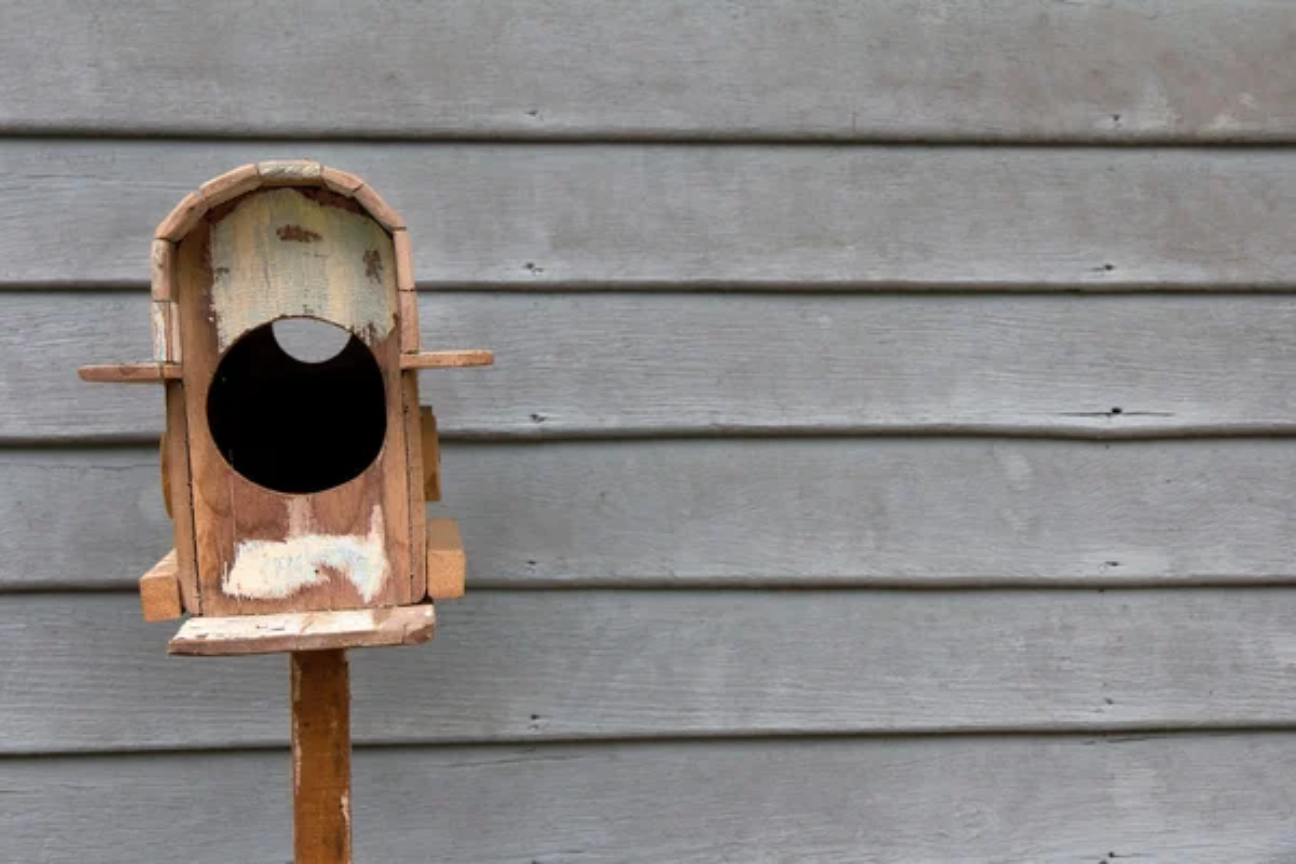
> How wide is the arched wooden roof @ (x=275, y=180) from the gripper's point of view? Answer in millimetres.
The width of the arched wooden roof @ (x=275, y=180) is 161 mm.
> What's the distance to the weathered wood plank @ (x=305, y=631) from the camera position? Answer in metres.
Measured from the camera, the weathered wood plank @ (x=305, y=631) is 1.202 m away.
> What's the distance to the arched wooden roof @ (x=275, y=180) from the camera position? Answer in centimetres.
The depth of the arched wooden roof @ (x=275, y=180) is 121.8 cm.
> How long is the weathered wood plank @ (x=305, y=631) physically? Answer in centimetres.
At full length, the weathered wood plank @ (x=305, y=631) measures close to 18.5 cm.
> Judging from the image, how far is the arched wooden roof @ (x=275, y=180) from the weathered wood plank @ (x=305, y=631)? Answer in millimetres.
Going straight from the arched wooden roof @ (x=275, y=180) to the weathered wood plank @ (x=305, y=631) covers 315 mm.
